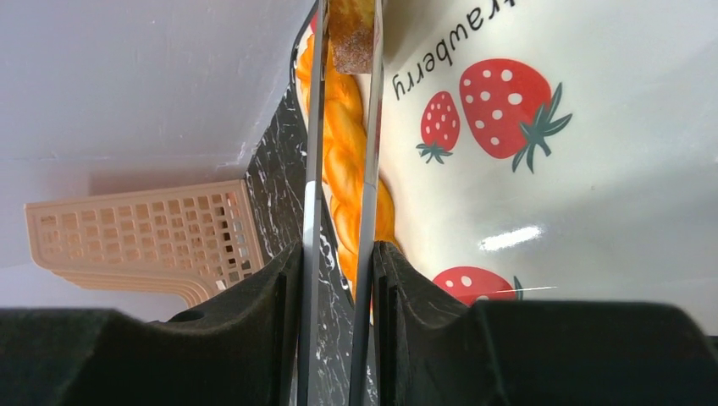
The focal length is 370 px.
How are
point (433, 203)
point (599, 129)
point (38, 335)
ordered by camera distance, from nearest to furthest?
point (38, 335)
point (599, 129)
point (433, 203)

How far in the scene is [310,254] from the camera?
13.3 centimetres

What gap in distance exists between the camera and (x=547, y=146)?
167mm

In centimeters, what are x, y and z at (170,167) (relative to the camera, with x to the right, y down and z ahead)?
(-28.3, -6.0, 54.8)

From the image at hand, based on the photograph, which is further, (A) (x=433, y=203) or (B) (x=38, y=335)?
(A) (x=433, y=203)

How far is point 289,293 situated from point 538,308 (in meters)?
0.089

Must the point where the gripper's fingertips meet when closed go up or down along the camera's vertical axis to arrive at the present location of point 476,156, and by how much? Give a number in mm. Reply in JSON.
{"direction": "up", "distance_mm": 45}

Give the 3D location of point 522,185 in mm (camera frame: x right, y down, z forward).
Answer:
(80, -10, 180)

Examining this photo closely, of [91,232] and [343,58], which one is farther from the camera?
[91,232]

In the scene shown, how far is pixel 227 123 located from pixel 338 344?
1.014 ft

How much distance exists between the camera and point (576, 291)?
0.541 ft

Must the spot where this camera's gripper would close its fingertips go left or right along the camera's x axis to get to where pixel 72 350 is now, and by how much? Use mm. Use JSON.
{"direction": "left", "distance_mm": 17}

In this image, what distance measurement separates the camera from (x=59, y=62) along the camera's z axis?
0.310 m

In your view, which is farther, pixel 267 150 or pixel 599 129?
pixel 267 150

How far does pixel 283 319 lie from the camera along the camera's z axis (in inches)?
4.19

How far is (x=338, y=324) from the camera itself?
387 millimetres

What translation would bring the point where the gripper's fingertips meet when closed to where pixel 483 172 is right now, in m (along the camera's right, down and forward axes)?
(0.075, -0.036, 0.049)

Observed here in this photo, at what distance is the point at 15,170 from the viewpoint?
1.446 feet

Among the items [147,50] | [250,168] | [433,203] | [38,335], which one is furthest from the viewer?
[250,168]

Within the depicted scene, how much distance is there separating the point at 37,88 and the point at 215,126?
180mm

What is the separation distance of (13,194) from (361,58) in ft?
1.830

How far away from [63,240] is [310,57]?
407 mm

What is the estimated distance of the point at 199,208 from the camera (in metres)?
0.554

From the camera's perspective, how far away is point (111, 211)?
494mm

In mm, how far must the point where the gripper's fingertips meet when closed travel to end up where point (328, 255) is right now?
233

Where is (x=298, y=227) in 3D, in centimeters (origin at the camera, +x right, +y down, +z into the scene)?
(-7.2, 2.5, 43.4)

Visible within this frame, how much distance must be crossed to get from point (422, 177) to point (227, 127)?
0.339m
